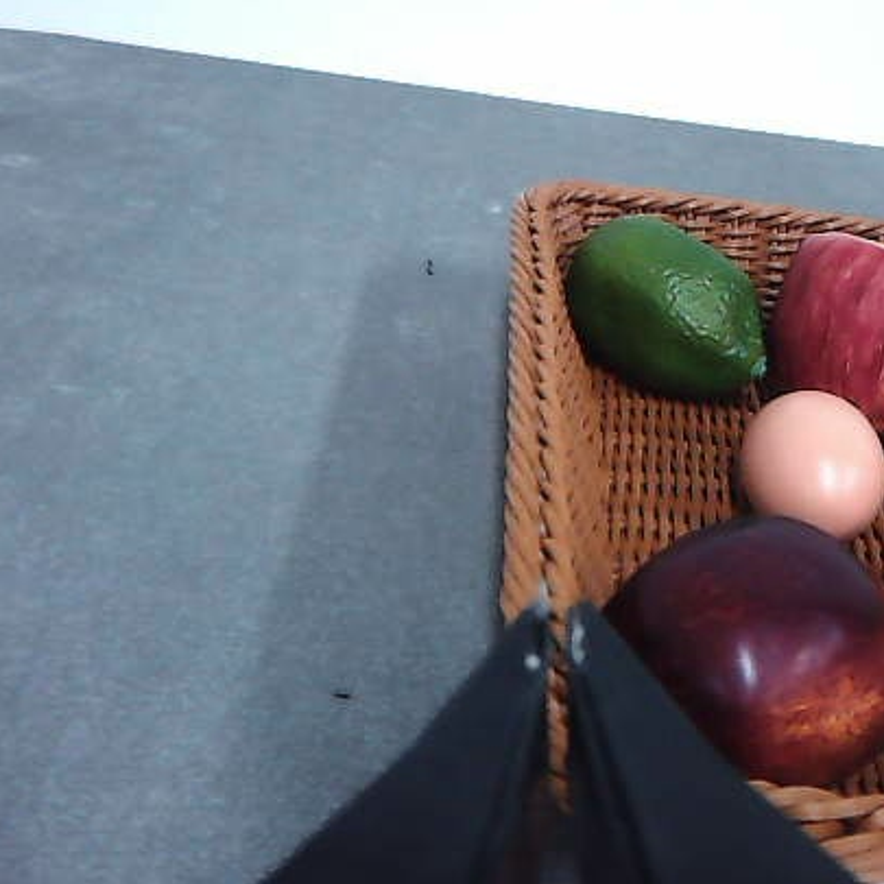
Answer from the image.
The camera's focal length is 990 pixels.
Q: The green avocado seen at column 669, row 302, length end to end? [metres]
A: roughly 0.083 meters
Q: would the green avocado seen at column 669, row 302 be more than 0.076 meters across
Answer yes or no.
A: no
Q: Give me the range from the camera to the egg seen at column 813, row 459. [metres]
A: roughly 0.293 meters
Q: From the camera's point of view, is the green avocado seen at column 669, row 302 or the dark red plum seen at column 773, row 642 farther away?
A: the green avocado
